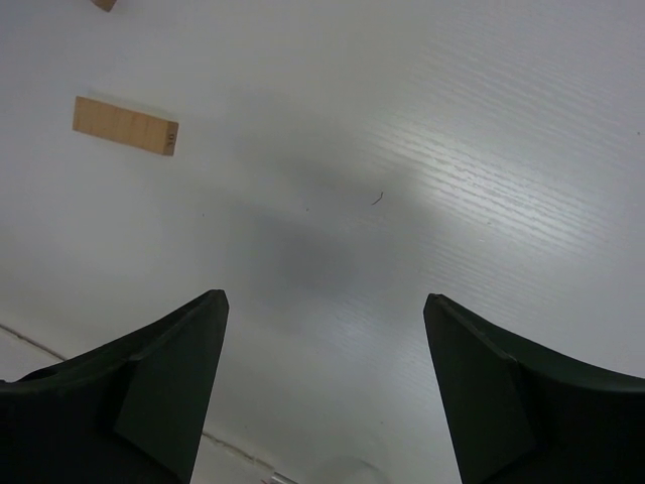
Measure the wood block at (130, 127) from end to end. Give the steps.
Actual size ≈ 7.7 cm
Edge pixels: (75, 112), (176, 140)
Size in the image = √((176 - 75)² + (140 - 112)²) = 105 px
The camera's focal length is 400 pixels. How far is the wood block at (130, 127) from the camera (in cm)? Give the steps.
Depth = focal length · actual size / size in the image = 400 · 7.7 / 105 = 29.3 cm
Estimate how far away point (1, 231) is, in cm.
32.9
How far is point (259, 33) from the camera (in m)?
0.266
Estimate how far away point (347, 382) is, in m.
0.299
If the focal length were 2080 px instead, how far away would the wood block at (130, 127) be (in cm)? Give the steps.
Depth = focal length · actual size / size in the image = 2080 · 7.7 / 105 = 152.5 cm
